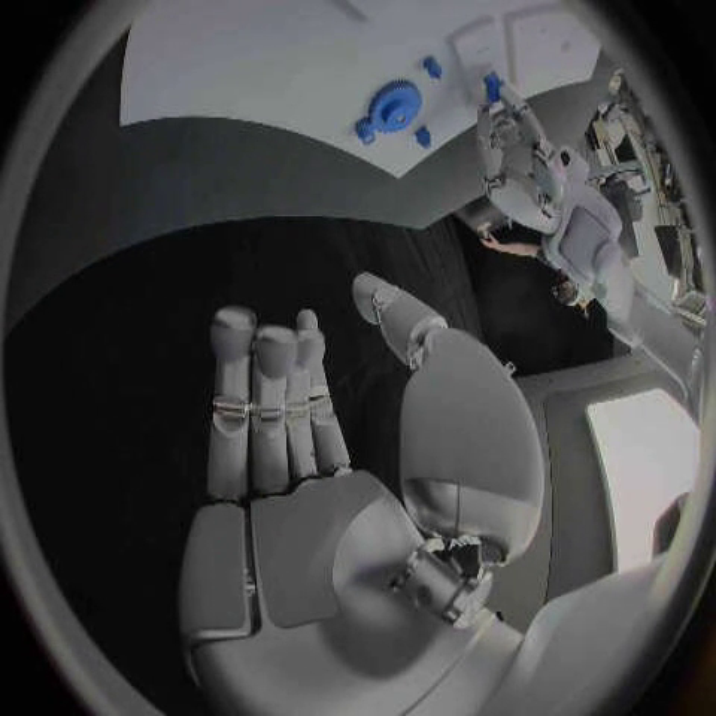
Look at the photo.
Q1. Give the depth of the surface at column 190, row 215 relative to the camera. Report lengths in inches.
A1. I'd estimate 6.9 inches.

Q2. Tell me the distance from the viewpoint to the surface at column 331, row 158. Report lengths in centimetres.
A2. Close to 21.9 centimetres.

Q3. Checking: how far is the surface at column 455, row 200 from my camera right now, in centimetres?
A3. About 53.2 centimetres.

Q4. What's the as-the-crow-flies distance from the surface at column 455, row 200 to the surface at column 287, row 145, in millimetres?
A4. Best guess: 593 millimetres.

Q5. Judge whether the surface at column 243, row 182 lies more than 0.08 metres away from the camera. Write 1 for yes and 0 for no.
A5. 1

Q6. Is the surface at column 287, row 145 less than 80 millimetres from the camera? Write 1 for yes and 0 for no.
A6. 0

